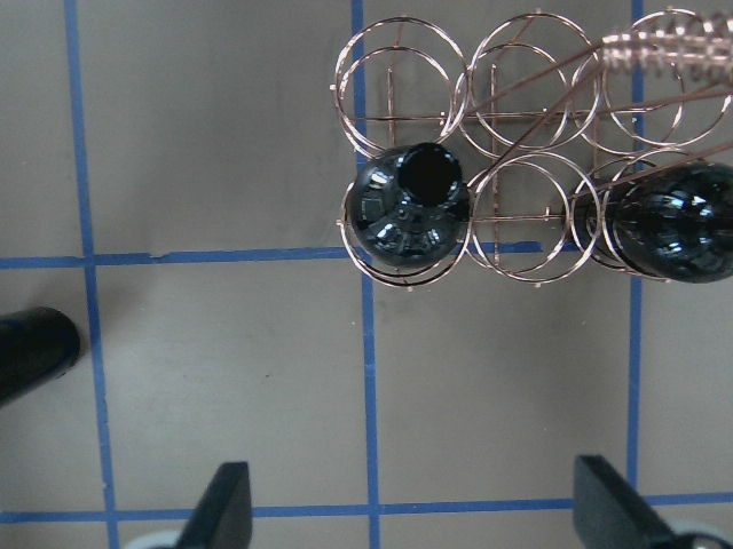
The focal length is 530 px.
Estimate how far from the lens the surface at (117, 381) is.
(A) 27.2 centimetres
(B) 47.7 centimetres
(B) 47.7 centimetres
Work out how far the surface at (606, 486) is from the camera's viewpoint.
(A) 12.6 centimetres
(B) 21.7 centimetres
(A) 12.6 centimetres
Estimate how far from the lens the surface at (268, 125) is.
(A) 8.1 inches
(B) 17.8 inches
(B) 17.8 inches
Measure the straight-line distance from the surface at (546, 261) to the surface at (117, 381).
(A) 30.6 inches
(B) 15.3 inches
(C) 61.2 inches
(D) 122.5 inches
(B) 15.3 inches
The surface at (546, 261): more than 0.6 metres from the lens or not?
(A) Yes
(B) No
(B) No
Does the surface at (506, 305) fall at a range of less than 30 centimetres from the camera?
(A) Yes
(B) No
(B) No
